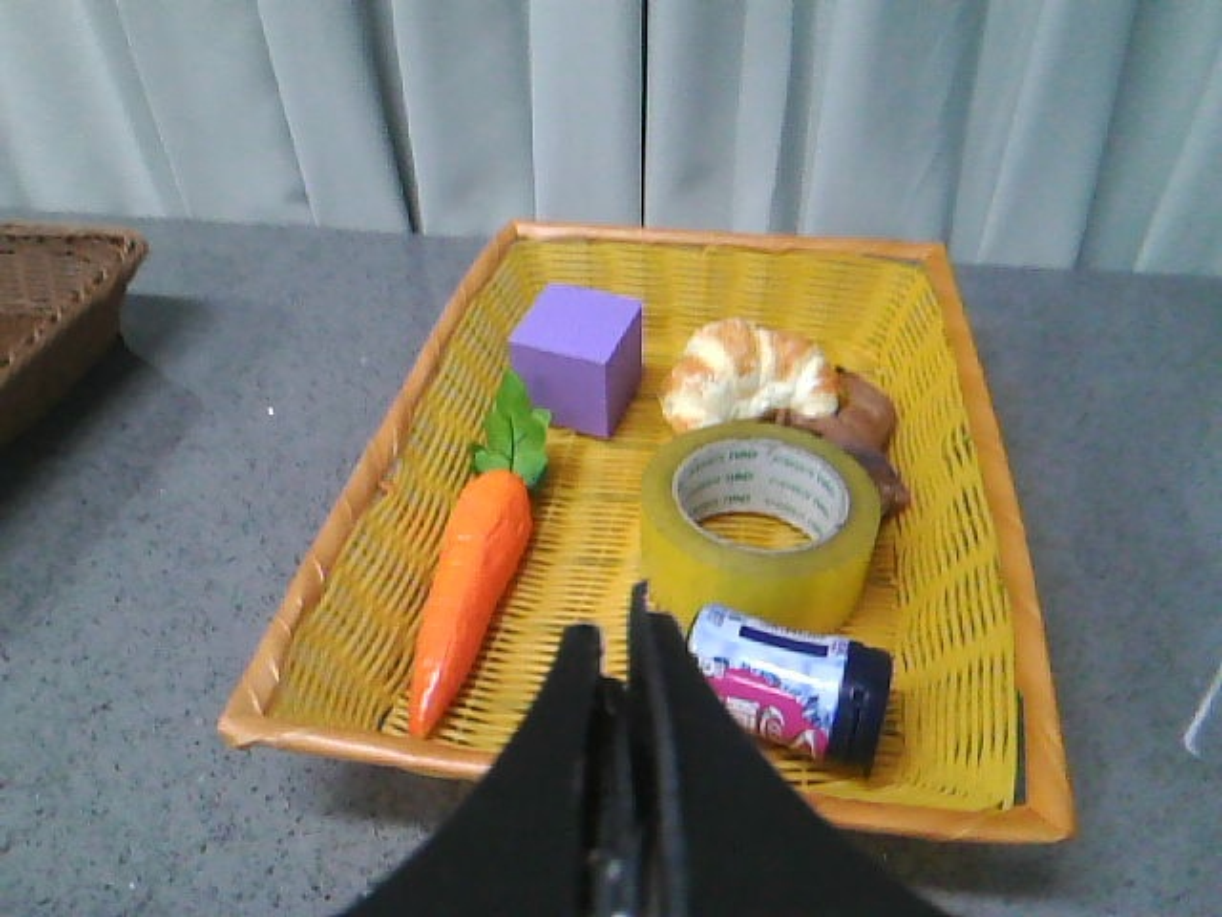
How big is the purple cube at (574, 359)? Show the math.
True size ≈ 8.2 cm
Edge pixels: (561, 426), (589, 287)
Apparent size = √((589 - 561)² + (426 - 287)²) = 142 px
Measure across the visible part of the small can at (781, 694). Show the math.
True size ≈ 4.1 cm
Edge pixels: (770, 741), (797, 635)
Apparent size = √((797 - 770)² + (741 - 635)²) = 109 px
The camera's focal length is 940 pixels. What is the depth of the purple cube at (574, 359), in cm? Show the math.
Distance = focal length · true size / apparent size = 940 · 8.2 / 142 = 54.3 cm
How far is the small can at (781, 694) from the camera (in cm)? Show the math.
Distance = focal length · true size / apparent size = 940 · 4.1 / 109 = 35.4 cm
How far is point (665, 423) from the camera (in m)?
0.56
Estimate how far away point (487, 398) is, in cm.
54.0
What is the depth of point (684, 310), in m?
0.61
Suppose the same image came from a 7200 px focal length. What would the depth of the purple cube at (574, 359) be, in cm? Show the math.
Distance = focal length · true size / apparent size = 7200 · 8.2 / 142 = 415.8 cm
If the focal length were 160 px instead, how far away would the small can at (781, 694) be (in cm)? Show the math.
Distance = focal length · true size / apparent size = 160 · 4.1 / 109 = 6.0 cm
